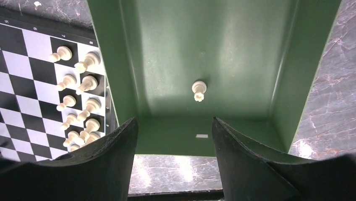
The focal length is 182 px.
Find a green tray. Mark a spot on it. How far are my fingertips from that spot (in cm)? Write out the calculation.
Where the fingertips would meet: at (174, 122), depth ≈ 14.9 cm
Green tray: at (176, 42), depth ≈ 20.1 cm
Ahead = object depth - fingertip depth = 20.1 - 14.9 = 5.2 cm
Right of the fingertips ≈ 0.1 cm
Down from the fingertips ≈ -8.3 cm
Total distance = sqrt(ahead^2 + right^2 + down^2) = sqrt(5.2^2 + 0.1^2 + (-8.3)^2) = 9.8 cm
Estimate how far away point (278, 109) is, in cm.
21.5
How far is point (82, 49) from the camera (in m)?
0.203
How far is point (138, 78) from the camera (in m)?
0.230
